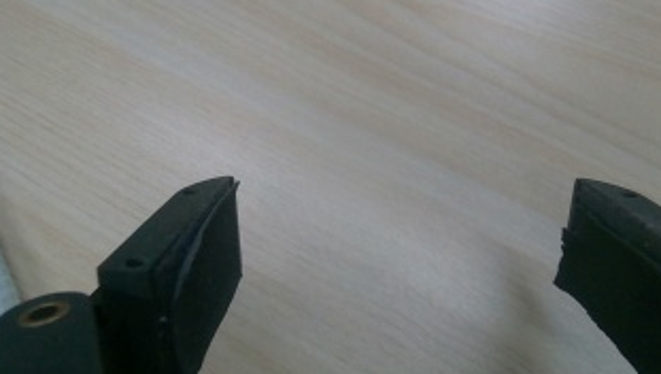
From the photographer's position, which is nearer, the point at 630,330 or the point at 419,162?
the point at 630,330

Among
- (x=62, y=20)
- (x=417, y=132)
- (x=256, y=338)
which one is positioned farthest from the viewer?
(x=62, y=20)

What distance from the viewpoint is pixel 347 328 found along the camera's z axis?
11.5 cm

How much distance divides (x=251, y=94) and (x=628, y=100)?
0.12 meters

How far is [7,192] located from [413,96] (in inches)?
4.72

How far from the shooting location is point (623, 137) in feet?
0.43

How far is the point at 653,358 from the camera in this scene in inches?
2.64

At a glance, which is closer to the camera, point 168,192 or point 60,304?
point 60,304

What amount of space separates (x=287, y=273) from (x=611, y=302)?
0.243 feet

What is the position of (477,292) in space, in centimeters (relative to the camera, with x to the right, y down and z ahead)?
(3.7, 2.7, 11.6)

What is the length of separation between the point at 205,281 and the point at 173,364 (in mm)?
14

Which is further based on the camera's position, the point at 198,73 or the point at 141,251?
the point at 198,73

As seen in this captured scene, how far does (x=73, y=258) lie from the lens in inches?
4.97

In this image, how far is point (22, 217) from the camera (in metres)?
0.13

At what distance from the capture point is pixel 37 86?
0.15 metres

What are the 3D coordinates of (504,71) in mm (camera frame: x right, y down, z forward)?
(56, -37, 142)

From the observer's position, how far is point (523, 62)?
0.470 ft

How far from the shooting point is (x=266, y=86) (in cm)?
14.5

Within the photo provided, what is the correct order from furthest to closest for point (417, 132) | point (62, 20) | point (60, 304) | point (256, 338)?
point (62, 20)
point (417, 132)
point (256, 338)
point (60, 304)

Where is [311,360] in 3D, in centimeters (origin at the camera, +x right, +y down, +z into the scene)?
(-0.4, 4.2, 11.3)

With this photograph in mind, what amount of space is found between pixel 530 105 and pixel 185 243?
11.1 cm

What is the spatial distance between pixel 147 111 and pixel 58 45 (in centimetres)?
4.3

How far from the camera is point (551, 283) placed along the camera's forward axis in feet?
0.38
